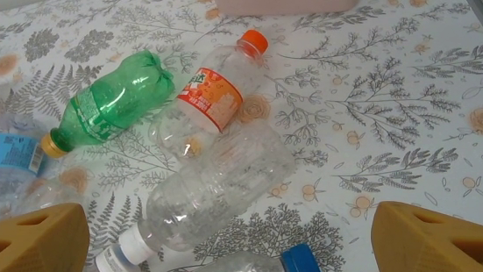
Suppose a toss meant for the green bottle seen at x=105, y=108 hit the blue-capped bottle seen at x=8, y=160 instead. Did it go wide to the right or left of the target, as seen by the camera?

Left.

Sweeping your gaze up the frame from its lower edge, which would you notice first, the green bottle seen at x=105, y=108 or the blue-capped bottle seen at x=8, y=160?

The blue-capped bottle.

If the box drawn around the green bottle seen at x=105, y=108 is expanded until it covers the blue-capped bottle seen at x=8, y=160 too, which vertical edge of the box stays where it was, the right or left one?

Right.

